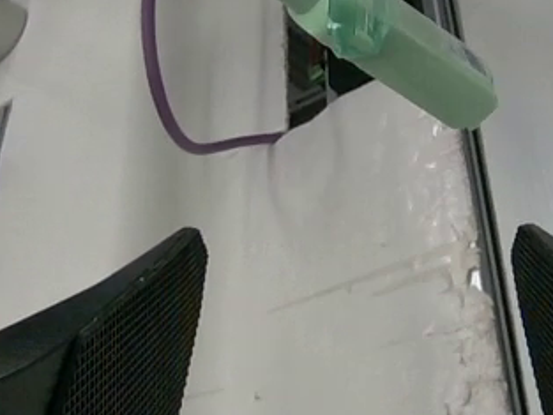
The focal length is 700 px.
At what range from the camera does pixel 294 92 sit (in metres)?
0.483

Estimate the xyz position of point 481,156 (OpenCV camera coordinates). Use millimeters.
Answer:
(110, -27, 365)

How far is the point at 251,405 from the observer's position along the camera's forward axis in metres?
0.407

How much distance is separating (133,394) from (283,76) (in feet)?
1.359

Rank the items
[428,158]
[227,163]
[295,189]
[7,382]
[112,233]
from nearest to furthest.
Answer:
[7,382], [428,158], [295,189], [227,163], [112,233]

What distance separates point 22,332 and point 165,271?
0.033 m

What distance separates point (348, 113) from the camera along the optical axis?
17.11 inches

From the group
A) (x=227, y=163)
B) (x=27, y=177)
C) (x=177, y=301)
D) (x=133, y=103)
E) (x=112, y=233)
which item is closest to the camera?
(x=177, y=301)

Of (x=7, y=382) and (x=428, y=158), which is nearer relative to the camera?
(x=7, y=382)

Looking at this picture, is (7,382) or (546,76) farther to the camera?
(546,76)

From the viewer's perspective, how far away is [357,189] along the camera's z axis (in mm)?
409

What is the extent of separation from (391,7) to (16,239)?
596 millimetres

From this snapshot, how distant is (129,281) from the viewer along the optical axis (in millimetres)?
112

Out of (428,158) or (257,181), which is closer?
(428,158)

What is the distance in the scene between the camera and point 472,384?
12.61 inches

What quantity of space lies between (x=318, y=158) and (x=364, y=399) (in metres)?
0.155

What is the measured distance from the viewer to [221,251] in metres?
0.472

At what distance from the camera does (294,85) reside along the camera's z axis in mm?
485

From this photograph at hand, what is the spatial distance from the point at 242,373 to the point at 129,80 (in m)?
0.320

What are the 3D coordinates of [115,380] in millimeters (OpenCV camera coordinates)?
(-21, 22, 96)

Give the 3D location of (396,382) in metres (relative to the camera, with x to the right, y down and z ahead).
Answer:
(0.060, 0.086, 0.348)

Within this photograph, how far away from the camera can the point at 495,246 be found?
341 mm

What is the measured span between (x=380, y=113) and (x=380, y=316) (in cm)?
12.4
